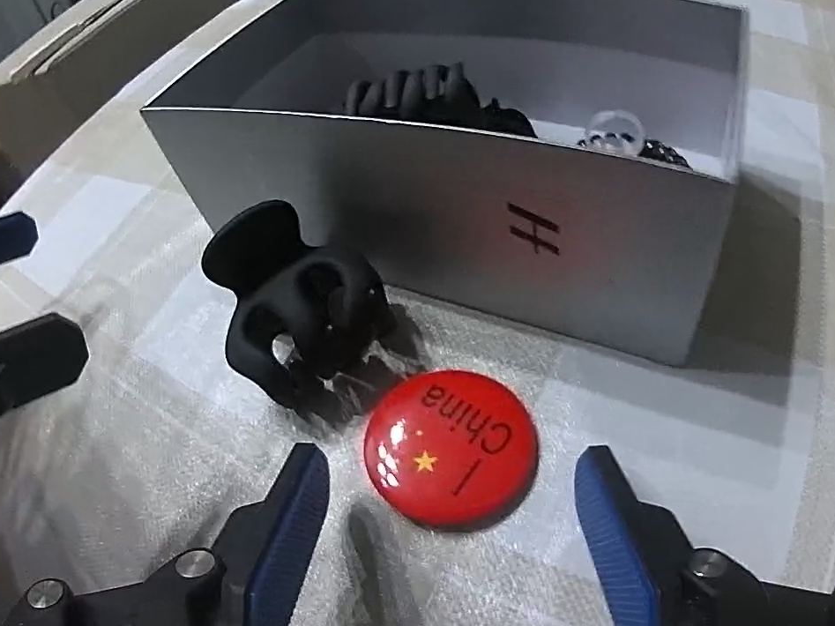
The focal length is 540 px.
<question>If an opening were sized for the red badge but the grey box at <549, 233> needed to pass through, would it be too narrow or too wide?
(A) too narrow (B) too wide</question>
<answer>A</answer>
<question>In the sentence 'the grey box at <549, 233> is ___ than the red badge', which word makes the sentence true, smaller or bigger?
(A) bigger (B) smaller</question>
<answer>A</answer>
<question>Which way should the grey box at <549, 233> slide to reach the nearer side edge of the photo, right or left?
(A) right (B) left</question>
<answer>A</answer>
